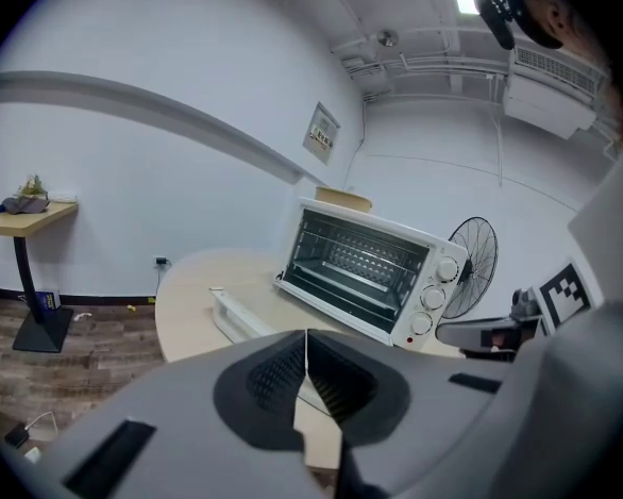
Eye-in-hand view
Operator: Let me know the depth of the point at 282,183. In cm, please. A rough figure will do.
Robot: ~150 centimeters.
Operator: camera to the point at 239,212 distance pls
In cm, please. A rough figure will do.
Robot: ~127 centimeters.
Operator: distance camera the point at 178,231
In cm, please. A rough figure will do.
Robot: ~94 centimeters.
